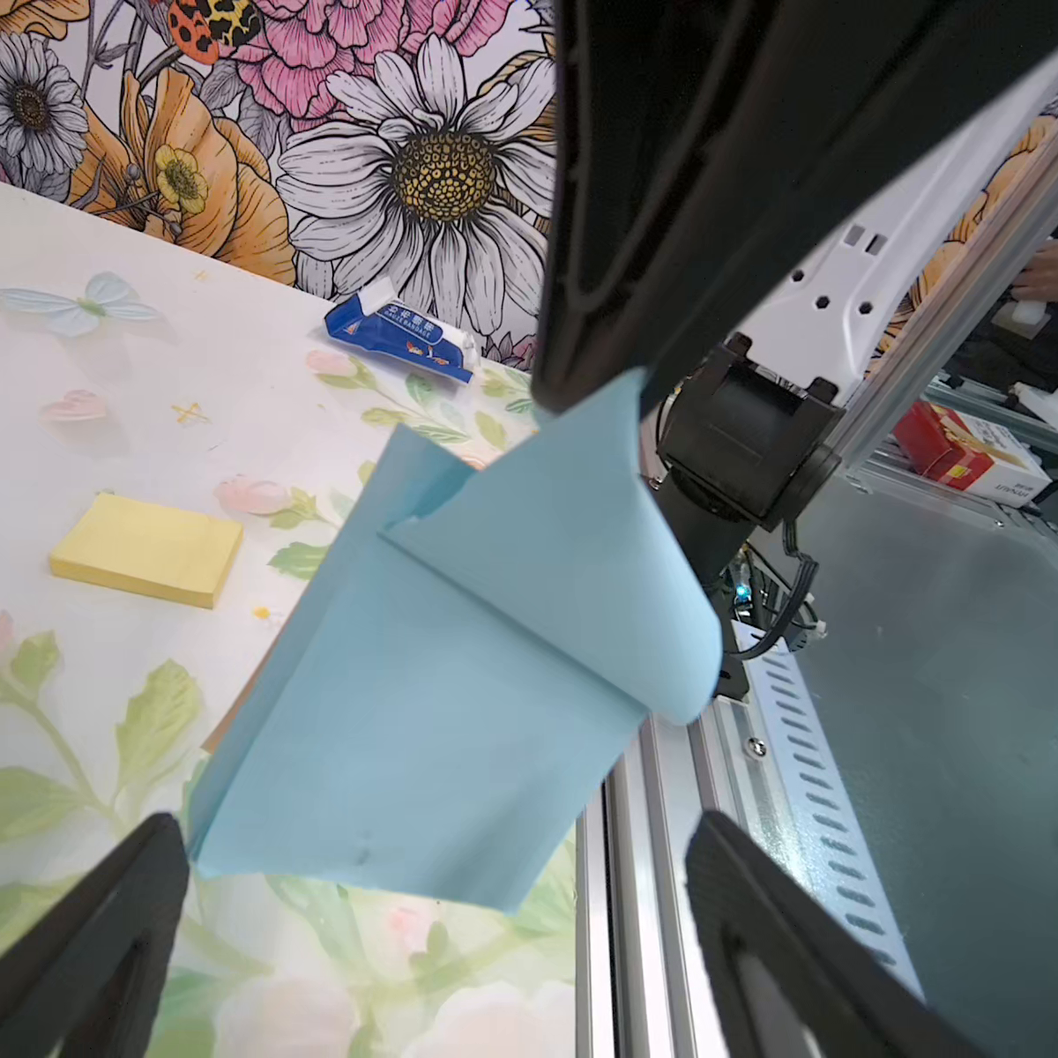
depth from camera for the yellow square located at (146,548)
30.5 cm.
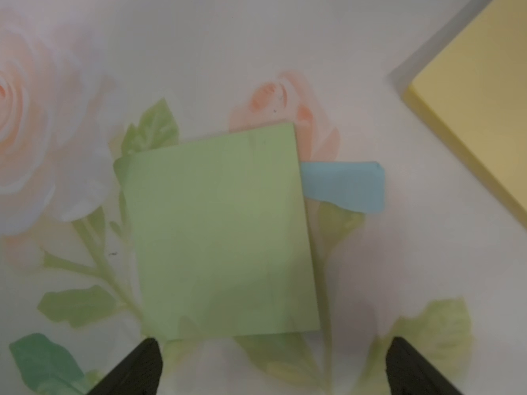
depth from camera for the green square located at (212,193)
12.1 cm.
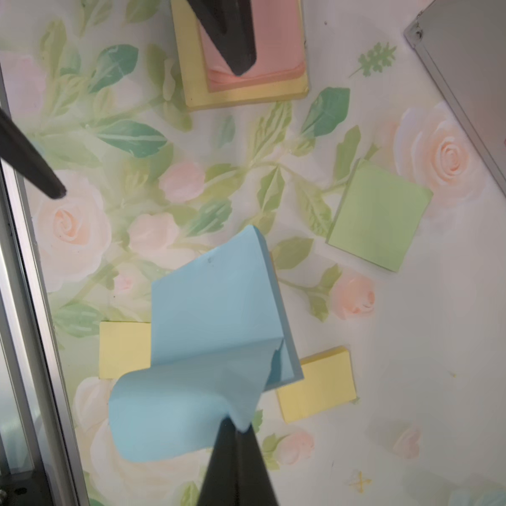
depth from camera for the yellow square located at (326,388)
28.8 cm.
